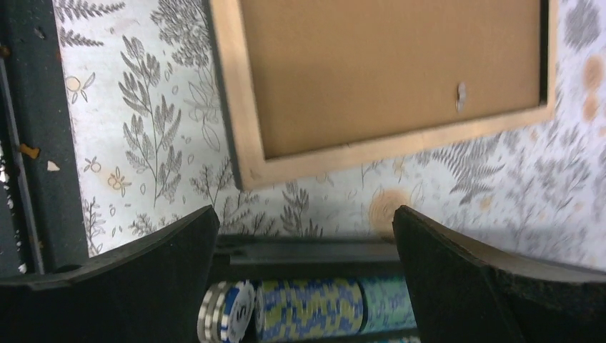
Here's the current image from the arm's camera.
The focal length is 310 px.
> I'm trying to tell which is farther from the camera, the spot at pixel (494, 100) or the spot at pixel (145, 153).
the spot at pixel (494, 100)
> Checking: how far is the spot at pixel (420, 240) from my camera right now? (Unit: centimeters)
approximately 11.2 cm
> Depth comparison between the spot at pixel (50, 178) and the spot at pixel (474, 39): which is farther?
the spot at pixel (474, 39)
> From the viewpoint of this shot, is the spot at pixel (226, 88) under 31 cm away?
yes
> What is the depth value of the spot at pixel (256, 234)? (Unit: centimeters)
approximately 24.0 cm
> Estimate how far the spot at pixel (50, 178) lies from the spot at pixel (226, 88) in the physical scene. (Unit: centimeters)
approximately 12.2 cm
